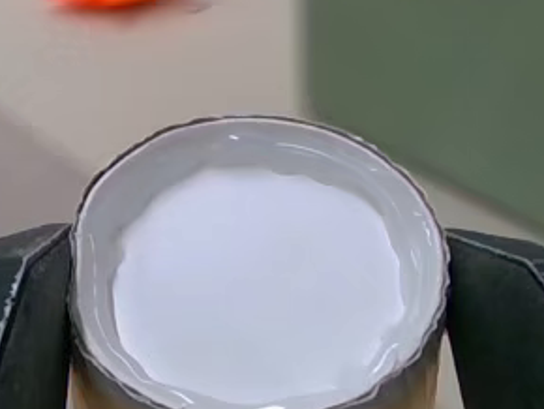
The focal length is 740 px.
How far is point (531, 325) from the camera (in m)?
0.075
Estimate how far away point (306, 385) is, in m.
0.086
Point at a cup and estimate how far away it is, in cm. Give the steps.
Location: (263, 261)
Edge pixels: (76, 337), (438, 349)
Size in pixels = √((438 − 76)² + (349 − 337)²) = 362 px
Real size ≈ 4.5 cm
Depth = focal length × real size ÷ size in pixels = 740 × 4.5 ÷ 362 = 9.2 cm
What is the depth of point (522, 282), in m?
0.078
